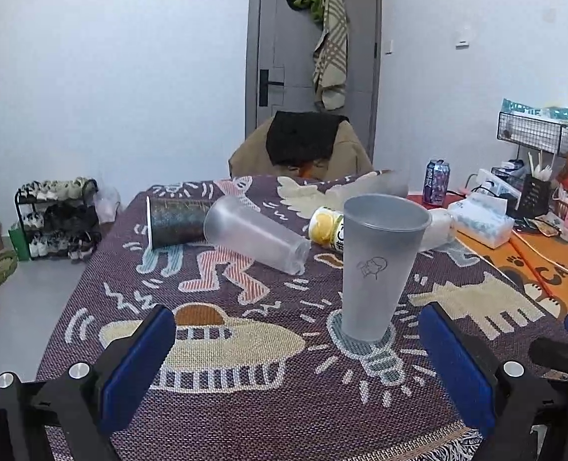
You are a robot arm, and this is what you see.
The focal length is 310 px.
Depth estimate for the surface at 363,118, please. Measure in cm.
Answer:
195.1 cm
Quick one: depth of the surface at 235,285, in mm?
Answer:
410 mm
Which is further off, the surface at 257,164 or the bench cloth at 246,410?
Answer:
the surface at 257,164
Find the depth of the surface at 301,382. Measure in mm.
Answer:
268 mm
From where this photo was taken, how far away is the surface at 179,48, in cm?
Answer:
154.5 cm
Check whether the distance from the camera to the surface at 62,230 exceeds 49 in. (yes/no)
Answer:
yes
